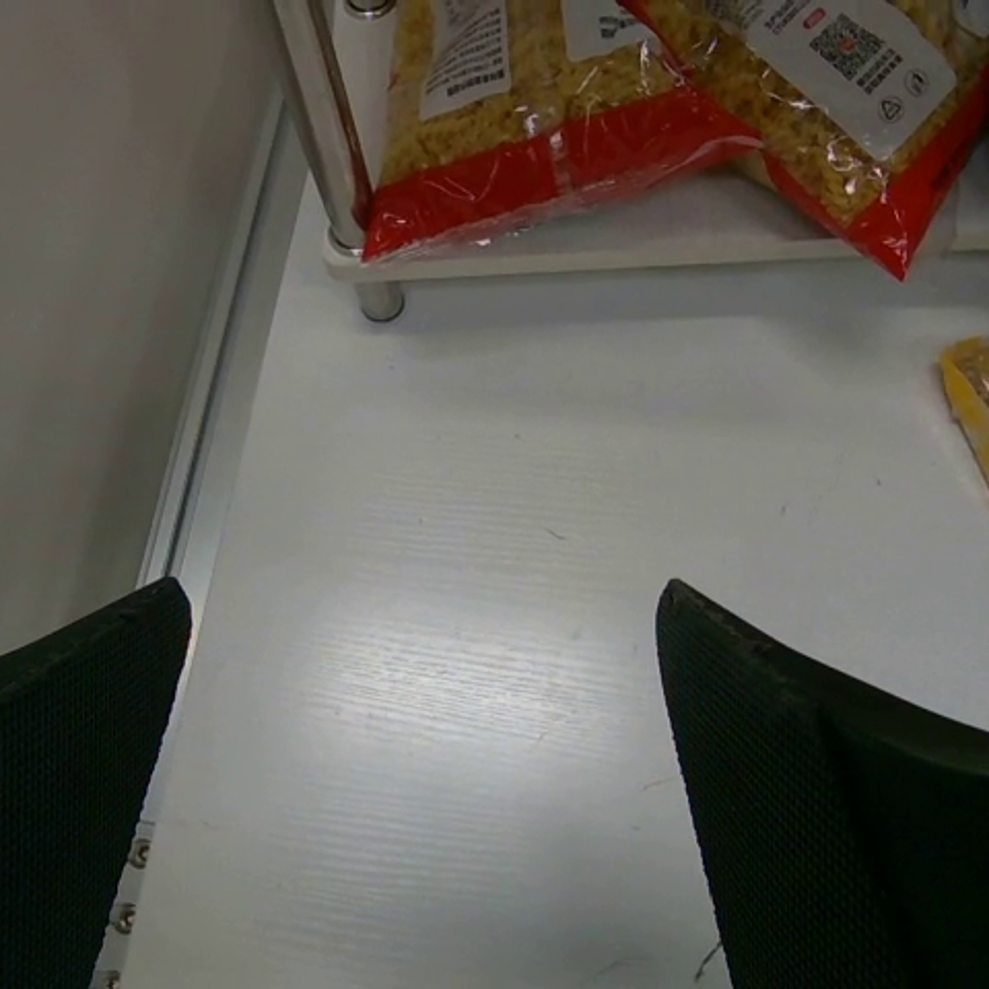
the bag at (534, 108) left-right offset (cm; use signs: + is right): +4
depth of the bag at (534, 108) (cm): 34
